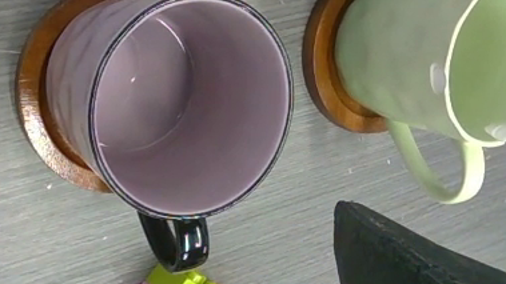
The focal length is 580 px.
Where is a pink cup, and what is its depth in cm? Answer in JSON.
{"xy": [166, 66], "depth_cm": 30.3}
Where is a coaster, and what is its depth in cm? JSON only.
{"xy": [343, 110], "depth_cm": 36.2}
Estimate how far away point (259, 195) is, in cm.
36.4
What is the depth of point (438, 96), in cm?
27.8
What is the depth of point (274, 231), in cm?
37.7
